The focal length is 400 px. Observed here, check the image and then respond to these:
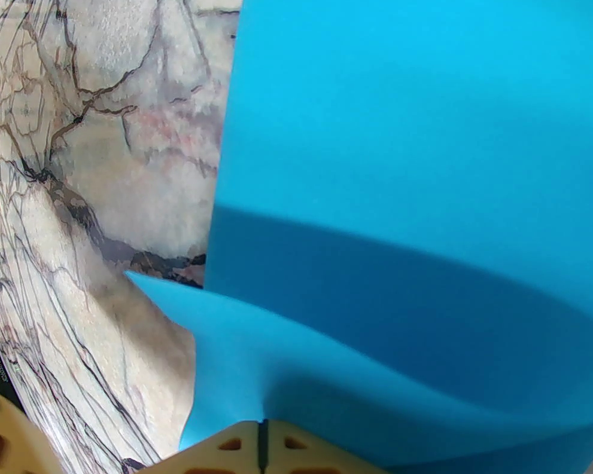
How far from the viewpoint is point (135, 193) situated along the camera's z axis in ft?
0.394

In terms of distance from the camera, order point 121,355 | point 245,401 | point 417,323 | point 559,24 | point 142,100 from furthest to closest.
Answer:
point 121,355, point 142,100, point 245,401, point 417,323, point 559,24

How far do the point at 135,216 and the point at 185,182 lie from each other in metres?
0.029

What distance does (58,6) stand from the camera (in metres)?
0.164

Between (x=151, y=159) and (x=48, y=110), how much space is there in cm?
11.1

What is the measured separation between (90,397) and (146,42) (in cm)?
16.5

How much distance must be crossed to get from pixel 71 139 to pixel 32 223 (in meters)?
0.082

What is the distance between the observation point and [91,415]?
17.5cm

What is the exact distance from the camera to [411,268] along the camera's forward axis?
0.213 feet

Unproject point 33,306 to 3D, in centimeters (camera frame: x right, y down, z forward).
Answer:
(-16.8, 4.6, 21.6)

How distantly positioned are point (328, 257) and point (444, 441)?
0.042 meters

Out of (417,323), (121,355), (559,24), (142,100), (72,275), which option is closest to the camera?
(559,24)

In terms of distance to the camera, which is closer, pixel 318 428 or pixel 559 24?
pixel 559 24

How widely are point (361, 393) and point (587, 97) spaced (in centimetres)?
6.6

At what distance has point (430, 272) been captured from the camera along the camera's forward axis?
63mm

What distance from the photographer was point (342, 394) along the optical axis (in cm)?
7.6

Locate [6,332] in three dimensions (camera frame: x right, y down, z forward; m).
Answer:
(-0.281, 0.095, 0.306)

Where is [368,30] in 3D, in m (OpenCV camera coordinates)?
(0.014, -0.037, 0.065)

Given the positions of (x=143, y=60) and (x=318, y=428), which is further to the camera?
(x=143, y=60)

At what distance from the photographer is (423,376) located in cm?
6.5

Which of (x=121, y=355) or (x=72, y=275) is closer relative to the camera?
(x=121, y=355)

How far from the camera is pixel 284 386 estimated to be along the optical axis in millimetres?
84

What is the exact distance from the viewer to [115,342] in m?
0.142
